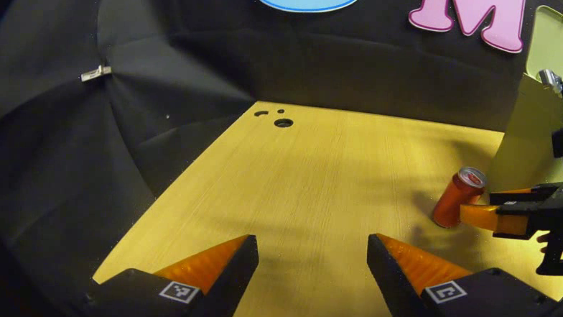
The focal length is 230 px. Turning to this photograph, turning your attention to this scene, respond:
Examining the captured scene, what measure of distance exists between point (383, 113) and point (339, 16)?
344 mm

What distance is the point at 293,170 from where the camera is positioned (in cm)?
47.1

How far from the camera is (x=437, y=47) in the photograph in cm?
40.9

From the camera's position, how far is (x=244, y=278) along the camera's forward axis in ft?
0.43

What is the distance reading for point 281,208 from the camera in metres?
0.39

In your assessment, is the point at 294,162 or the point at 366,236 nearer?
the point at 366,236

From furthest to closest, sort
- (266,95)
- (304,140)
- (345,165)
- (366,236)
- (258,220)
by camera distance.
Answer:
(266,95), (304,140), (345,165), (258,220), (366,236)

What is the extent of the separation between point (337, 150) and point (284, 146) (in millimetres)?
126

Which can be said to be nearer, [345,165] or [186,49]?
[345,165]

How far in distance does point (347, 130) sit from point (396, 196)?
0.27 metres

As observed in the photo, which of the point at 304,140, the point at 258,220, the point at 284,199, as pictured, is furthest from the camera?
the point at 304,140

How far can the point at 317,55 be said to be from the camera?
1.749 ft

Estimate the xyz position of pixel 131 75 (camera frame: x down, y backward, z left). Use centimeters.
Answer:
(-25.7, -52.8, 44.8)

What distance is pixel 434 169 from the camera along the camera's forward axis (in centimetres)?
44.4

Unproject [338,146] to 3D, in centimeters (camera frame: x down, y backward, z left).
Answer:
(-3.0, -53.4, -13.6)

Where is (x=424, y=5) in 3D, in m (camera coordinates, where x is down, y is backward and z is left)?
(-0.397, -0.339, -0.320)

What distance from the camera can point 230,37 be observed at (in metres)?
0.53

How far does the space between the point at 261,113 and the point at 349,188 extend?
0.41 meters

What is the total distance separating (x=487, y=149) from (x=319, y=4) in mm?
661

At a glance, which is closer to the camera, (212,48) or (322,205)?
(322,205)

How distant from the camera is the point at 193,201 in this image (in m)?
0.40

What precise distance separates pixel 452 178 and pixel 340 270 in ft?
0.77

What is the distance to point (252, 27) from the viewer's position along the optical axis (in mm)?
502
